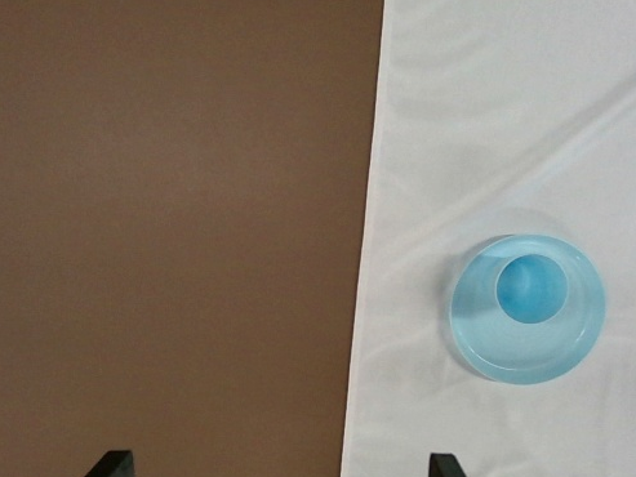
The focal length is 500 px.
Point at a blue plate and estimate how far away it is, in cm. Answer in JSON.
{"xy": [528, 310], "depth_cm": 58.4}
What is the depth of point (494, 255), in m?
0.593
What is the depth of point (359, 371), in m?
0.629
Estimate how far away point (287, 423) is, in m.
0.644
